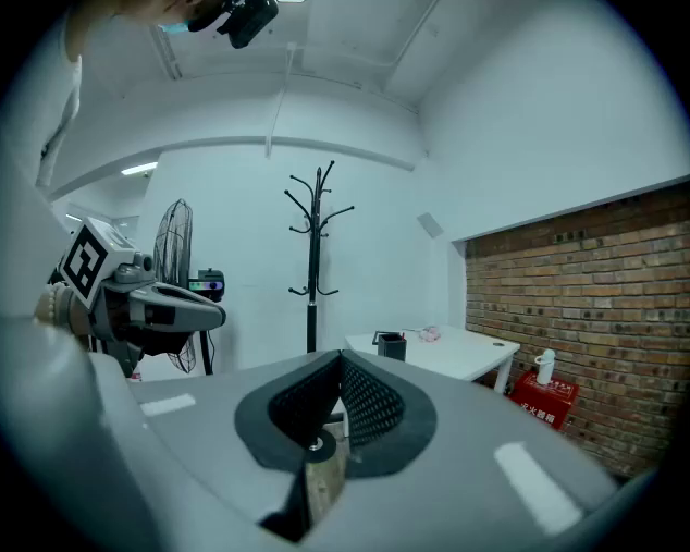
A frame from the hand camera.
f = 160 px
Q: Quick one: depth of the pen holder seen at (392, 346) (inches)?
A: About 22.6 inches.
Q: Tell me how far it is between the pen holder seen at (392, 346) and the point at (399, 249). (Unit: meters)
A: Around 0.788 meters.
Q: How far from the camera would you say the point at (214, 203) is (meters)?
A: Around 0.862 meters.
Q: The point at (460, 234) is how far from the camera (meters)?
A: It's roughly 1.021 meters from the lens.
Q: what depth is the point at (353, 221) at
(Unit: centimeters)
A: 109.5 centimeters from the camera.
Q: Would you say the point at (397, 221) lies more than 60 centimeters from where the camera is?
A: Yes
